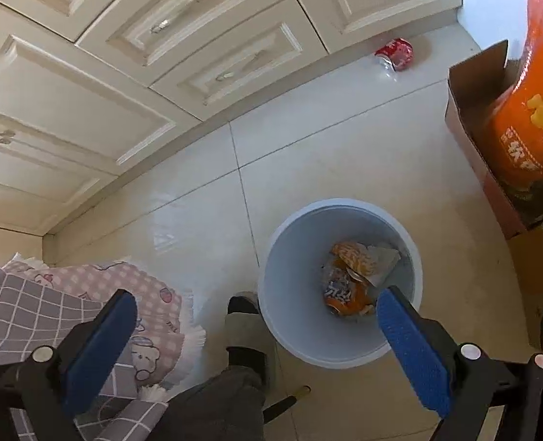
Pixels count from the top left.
Between the spot at (35, 224) and the spot at (12, 172), what's the distance? Answer in cm.

53.7 cm

Which object has the greater depth, the spot at (12, 172) or the spot at (480, 39)?

the spot at (12, 172)

Find which of the spot at (35, 224) and the spot at (397, 92) lies farther from the camera.

the spot at (35, 224)

the camera and the spot at (470, 154) less than 70 cm apart? Yes or no?

yes

